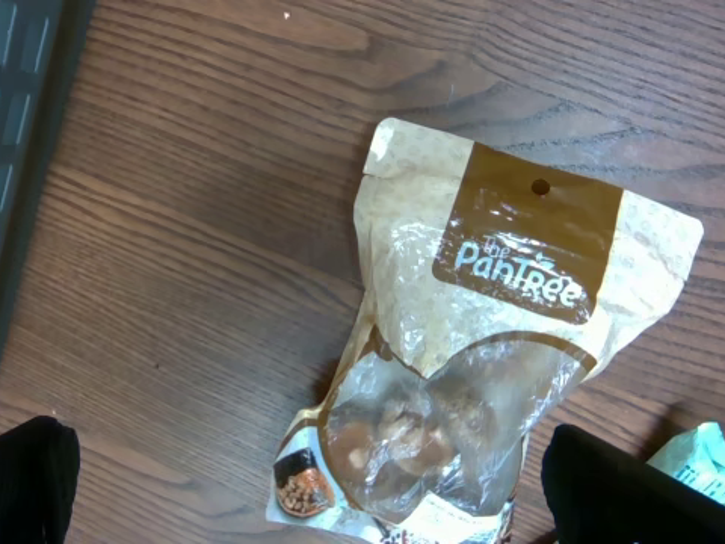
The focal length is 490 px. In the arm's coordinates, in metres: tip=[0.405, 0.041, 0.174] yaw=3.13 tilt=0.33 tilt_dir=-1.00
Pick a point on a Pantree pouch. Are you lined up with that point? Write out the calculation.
Pantree pouch: at (526, 262)
Spot straight below the gripper: (362, 286)
Error right in the image ≈ 0.072 m
Error up in the image ≈ 0.019 m
Image right, in the arm's axes = (cos(yaw), sin(yaw)) = (cos(3.13), sin(3.13)) = (-1.000, 0.012)
Image up, in the arm's axes = (-sin(yaw), cos(yaw)) = (-0.012, -1.000)
Move = error right · image right + error up · image up = 0.072 · (-1.000, 0.012) + 0.019 · (-0.012, -1.000) = (-0.072, -0.018) m
Target = tip + move = (0.405, 0.041) + (-0.072, -0.018) = (0.333, 0.023) m
Distance to move = √((-0.072)² + (-0.018)²) = 0.074 m
Lined up (within 0.02 m)? 0.074 ≥ 0.02, so no
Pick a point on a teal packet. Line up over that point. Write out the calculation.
Teal packet: at (694, 458)
Spot straight below the gripper: (362, 286)
Error right in the image ≈ 0.156 m
Error up in the image ≈ -0.072 m
Image right, in the arm's axes = (cos(yaw), sin(yaw)) = (cos(3.13), sin(3.13)) = (-1.000, 0.012)
Image up, in the arm's axes = (-sin(yaw), cos(yaw)) = (-0.012, -1.000)
Move = error right · image right + error up · image up = 0.156 · (-1.000, 0.012) + (-0.072) · (-0.012, -1.000) = (-0.155, 0.074) m
Target = tip + move = (0.405, 0.041) + (-0.155, 0.074) = (0.250, 0.115) m
Distance to move = √((-0.155)² + 0.074²) = 0.172 m
Lined up to begin with (within 0.02 m)? 0.172 ≥ 0.02, so no
